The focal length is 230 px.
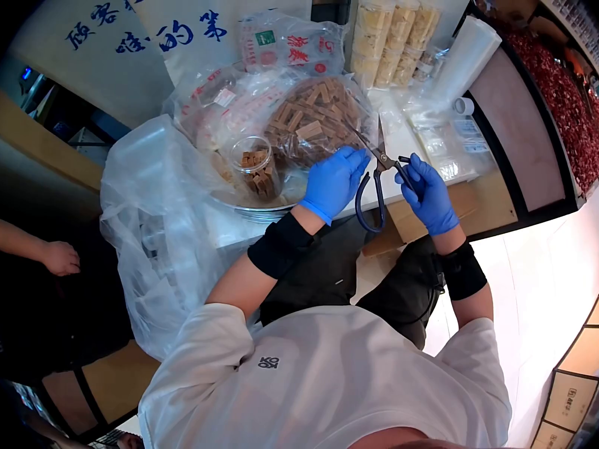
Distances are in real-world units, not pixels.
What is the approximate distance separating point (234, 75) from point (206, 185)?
361mm

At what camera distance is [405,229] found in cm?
56.8

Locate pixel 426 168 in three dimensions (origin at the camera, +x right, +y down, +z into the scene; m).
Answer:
(0.201, -0.089, 0.318)

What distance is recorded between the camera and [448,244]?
347 mm

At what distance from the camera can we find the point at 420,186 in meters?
0.345

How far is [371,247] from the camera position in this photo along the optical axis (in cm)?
100.5

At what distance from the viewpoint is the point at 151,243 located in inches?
19.83

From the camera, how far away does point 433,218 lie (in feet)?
1.136

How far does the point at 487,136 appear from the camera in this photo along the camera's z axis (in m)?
0.477

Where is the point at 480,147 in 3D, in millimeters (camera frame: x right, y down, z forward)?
(532, -228, 494)

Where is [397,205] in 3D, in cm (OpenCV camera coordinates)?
(26.8, -5.1, 58.8)

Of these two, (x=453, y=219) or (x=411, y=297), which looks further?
(x=411, y=297)

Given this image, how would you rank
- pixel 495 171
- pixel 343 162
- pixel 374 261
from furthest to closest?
pixel 374 261 → pixel 495 171 → pixel 343 162

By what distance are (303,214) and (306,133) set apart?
156 millimetres

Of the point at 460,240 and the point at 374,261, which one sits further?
the point at 374,261

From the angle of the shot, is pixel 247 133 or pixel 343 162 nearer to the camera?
pixel 343 162

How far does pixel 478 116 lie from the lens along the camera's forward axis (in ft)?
1.571

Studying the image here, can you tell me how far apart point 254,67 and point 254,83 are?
4.9 centimetres

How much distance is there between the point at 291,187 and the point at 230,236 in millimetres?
172

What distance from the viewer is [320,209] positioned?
341 mm

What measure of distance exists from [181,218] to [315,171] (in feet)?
0.899

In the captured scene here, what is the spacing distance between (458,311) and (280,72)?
0.716m

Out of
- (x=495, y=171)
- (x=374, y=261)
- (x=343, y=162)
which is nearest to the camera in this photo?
(x=343, y=162)
